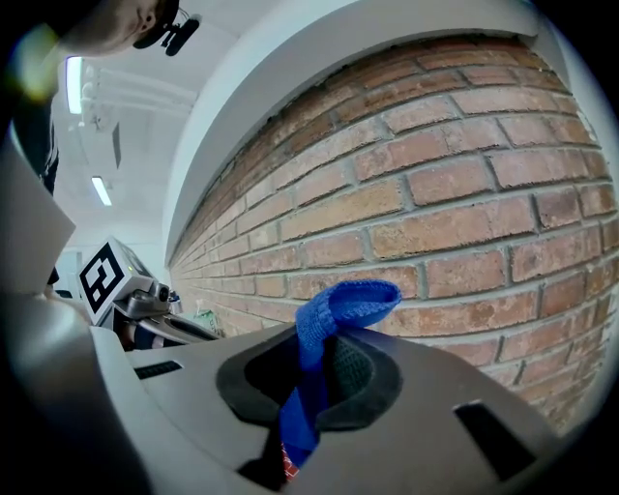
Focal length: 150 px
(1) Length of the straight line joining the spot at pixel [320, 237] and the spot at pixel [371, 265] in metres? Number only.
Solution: 0.097
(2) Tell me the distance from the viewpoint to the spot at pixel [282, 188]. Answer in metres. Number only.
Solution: 0.302
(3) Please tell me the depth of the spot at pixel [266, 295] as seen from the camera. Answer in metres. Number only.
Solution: 0.347
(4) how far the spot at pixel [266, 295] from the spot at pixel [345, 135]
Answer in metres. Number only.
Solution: 0.379
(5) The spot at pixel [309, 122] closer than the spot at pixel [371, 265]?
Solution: no
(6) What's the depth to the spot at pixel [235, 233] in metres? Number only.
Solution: 0.431
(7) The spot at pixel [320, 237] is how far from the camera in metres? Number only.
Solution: 0.251
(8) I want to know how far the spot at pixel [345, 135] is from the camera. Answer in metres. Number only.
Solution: 0.213
